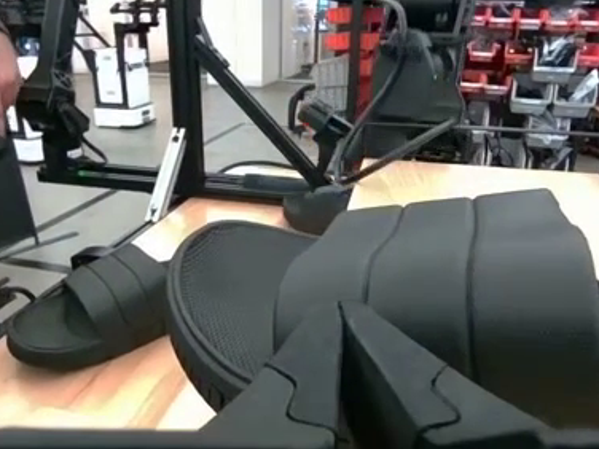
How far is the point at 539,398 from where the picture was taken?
11.1 centimetres
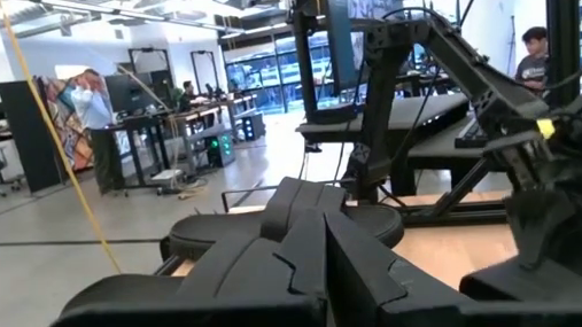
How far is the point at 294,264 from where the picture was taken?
7.1 centimetres
